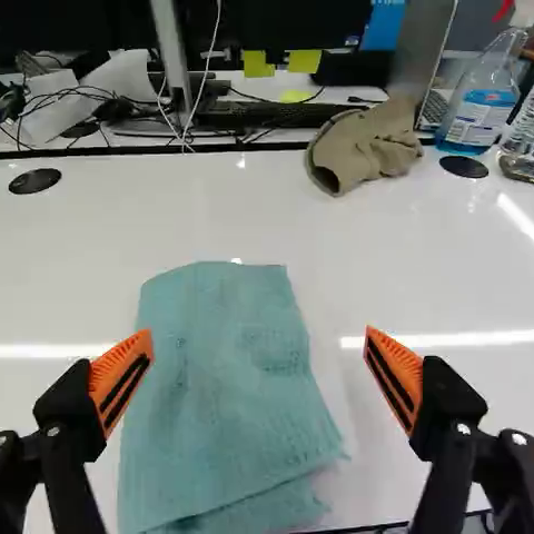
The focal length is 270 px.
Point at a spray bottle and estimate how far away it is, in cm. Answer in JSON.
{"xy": [485, 95], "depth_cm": 46.1}
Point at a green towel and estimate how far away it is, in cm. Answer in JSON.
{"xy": [228, 422], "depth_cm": 19.8}
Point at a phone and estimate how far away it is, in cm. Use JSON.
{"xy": [530, 171], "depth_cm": 47.2}
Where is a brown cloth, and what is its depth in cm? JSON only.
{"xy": [362, 145], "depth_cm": 49.6}
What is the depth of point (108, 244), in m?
0.38
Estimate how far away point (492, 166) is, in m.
0.51
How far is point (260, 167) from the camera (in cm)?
50.7
